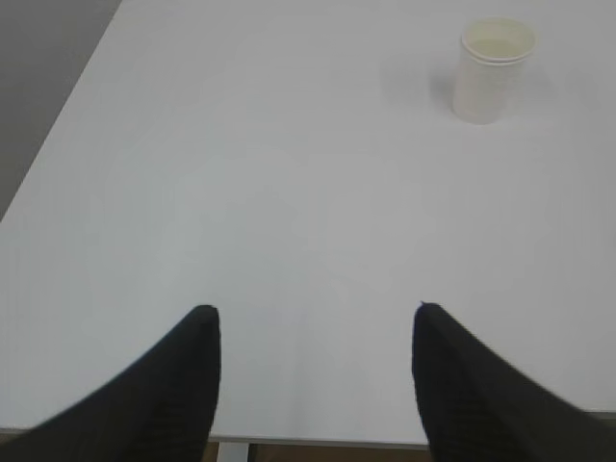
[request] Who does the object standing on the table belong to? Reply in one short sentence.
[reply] I can't tell from the photo who owns it.
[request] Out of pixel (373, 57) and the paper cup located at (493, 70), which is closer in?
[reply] Pretty sure it's the paper cup located at (493, 70).
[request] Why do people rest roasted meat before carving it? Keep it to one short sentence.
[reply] Resting helps the meat hold on to its juices when it is cut.
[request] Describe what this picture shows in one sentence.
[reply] A pale, off-white cup stands near the far right of a mostly empty white table, with two dark gripper fingers reaching in from the bottom.
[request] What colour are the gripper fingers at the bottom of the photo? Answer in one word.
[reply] Black
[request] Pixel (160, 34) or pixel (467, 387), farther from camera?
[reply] I'd go with pixel (160, 34).
